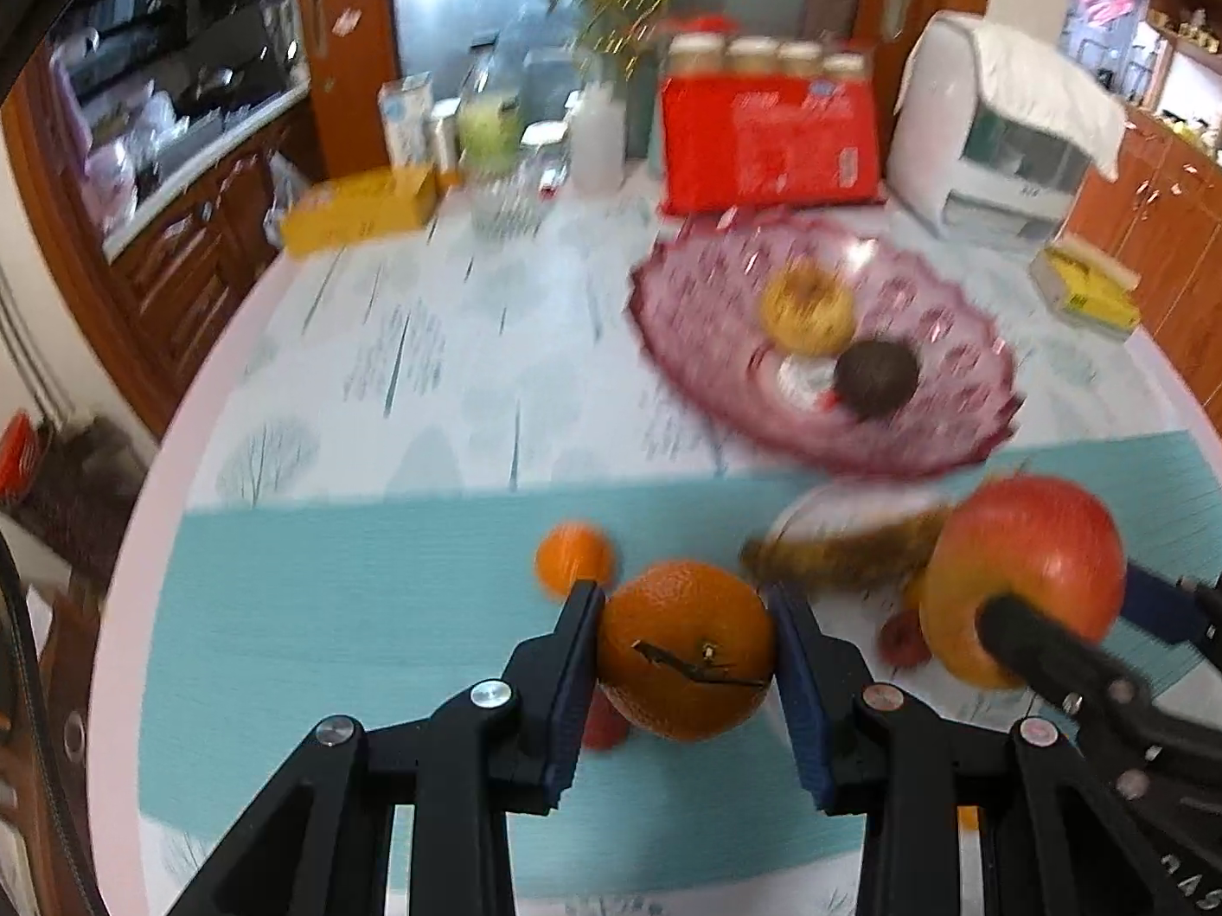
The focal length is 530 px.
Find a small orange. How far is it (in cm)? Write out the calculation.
Pixel: (578, 553)
Edge pixels: (534, 568), (611, 546)
Apparent span = sqrt((611 - 534)^2 + (568 - 546)^2) = 80 px
Physical span ≈ 4.0 cm
Depth = focal length * physical span / apparent span = 530 * 4.0 / 80 = 26.5 cm
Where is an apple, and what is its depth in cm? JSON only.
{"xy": [1039, 541], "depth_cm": 11.5}
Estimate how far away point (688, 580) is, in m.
0.110
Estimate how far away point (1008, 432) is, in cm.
27.9
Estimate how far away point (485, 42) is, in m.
0.419
